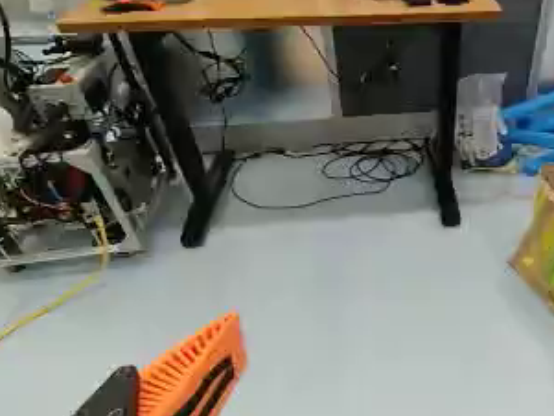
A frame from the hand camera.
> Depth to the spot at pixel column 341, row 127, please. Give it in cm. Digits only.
194.1
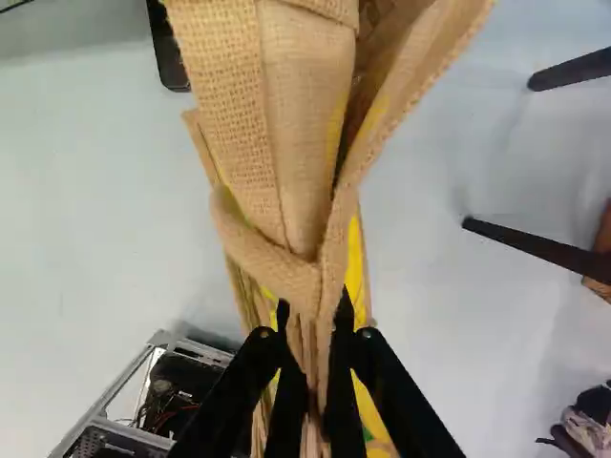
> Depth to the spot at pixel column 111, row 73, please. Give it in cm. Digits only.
51.9
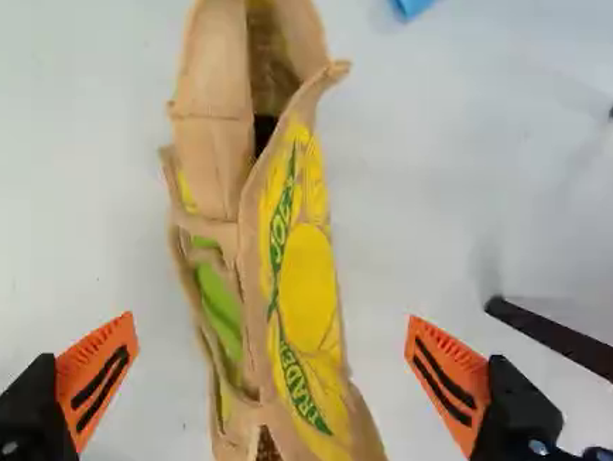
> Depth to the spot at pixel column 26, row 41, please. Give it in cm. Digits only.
42.5
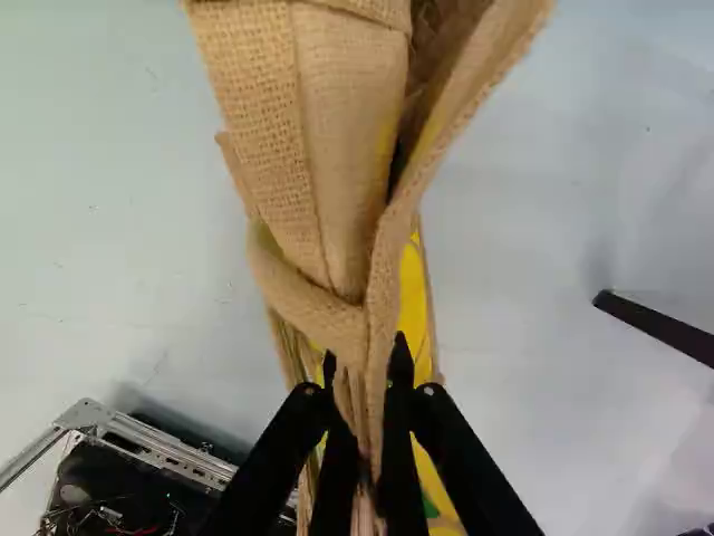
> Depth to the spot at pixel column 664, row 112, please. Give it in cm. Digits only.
39.2
